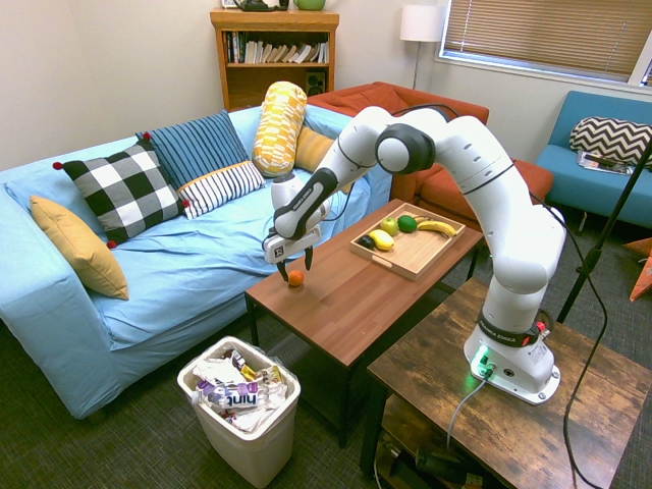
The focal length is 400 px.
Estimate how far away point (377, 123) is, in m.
0.870
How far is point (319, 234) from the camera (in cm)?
130.7
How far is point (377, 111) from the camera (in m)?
0.881
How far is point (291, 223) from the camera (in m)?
1.050
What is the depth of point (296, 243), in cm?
126.5
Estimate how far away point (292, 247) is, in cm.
125.9
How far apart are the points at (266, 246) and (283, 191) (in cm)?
18.2
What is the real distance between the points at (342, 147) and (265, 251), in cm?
43.8
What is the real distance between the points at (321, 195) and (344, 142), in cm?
13.8
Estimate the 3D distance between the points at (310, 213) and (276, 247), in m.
0.246
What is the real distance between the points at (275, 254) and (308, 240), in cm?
12.2
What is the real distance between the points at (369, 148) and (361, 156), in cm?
2.8
